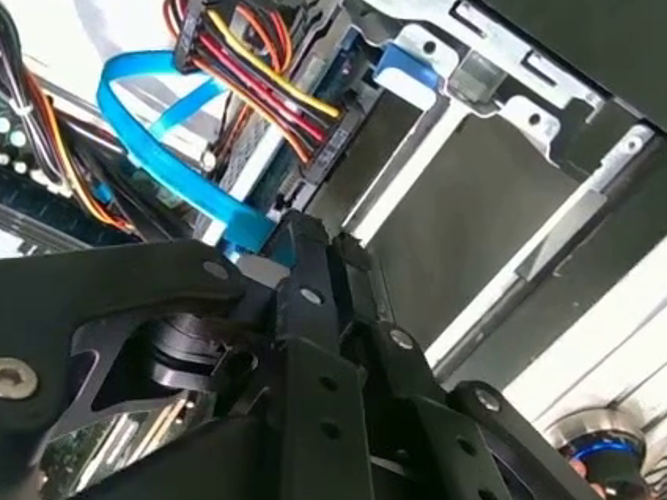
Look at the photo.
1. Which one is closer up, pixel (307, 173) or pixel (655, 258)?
The closer one is pixel (307, 173).
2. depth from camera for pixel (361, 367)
12.4 centimeters or so.
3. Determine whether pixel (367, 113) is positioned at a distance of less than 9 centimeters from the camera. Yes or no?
No.
